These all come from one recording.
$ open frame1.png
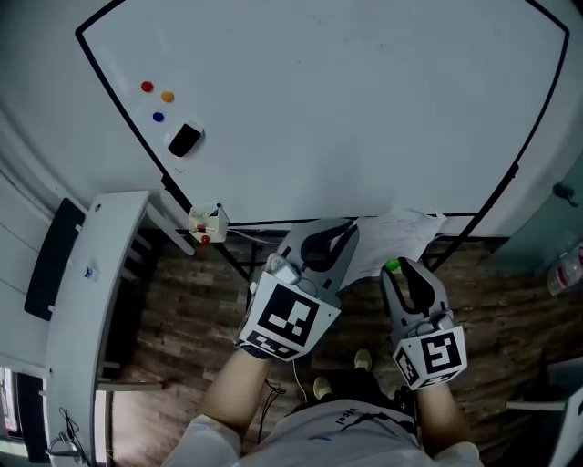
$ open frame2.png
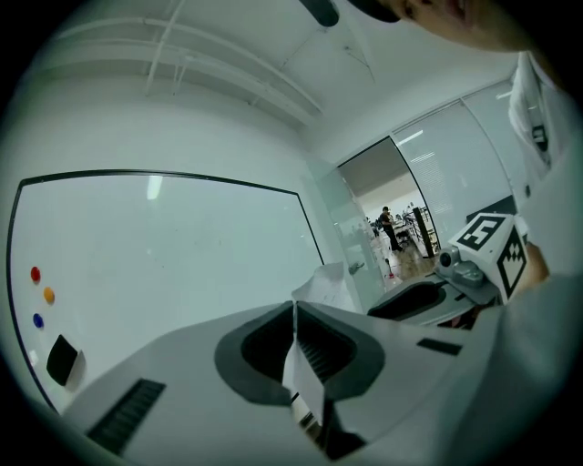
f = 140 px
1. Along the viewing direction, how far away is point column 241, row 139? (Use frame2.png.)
around 111.2 cm
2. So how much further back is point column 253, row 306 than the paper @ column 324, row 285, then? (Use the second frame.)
around 22.4 cm
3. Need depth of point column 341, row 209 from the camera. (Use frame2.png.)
around 154.2 cm
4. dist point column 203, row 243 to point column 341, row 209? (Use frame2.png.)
around 149.0 cm
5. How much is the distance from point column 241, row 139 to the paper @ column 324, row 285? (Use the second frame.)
around 144.6 cm
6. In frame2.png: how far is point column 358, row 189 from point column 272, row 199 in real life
around 254.3 cm
